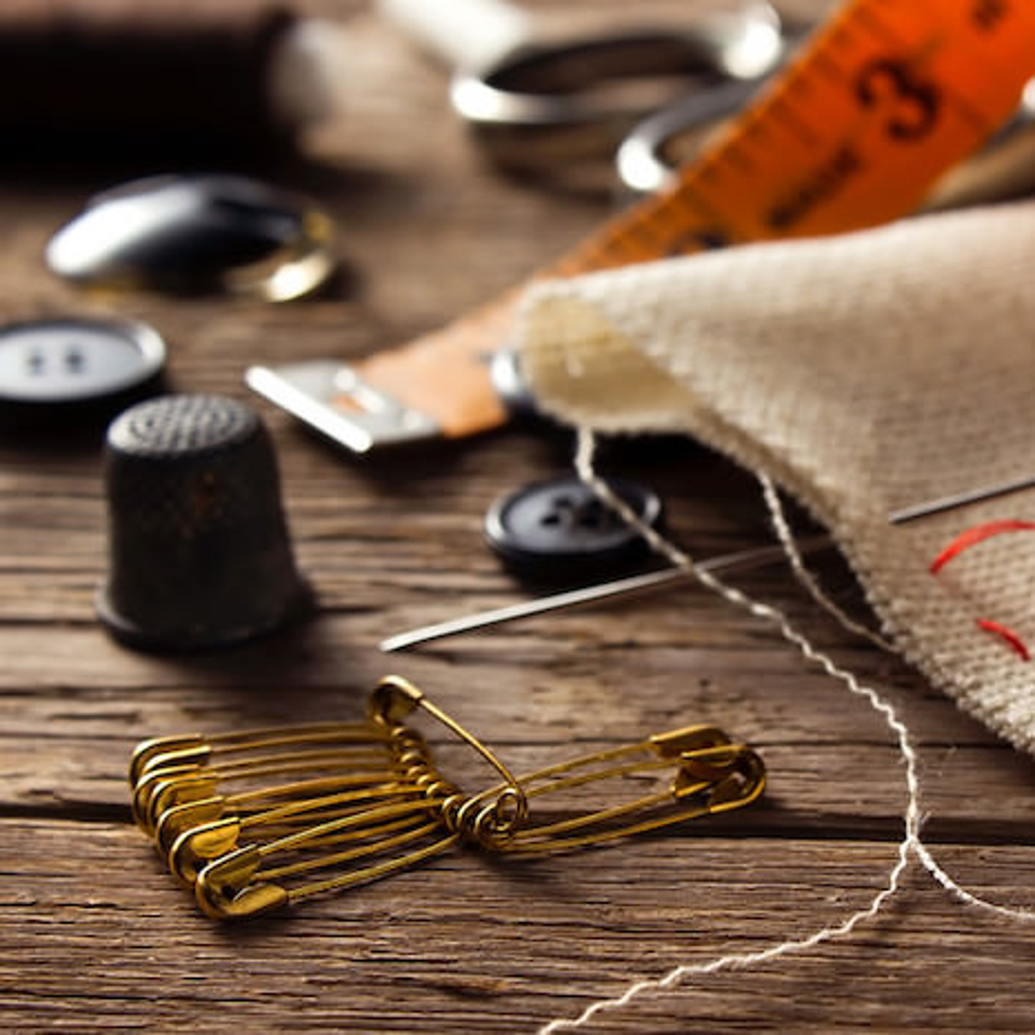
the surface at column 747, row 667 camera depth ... 24.2 centimeters
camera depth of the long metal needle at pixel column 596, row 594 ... 24.9 centimeters
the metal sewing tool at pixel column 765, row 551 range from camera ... 25.5 centimeters
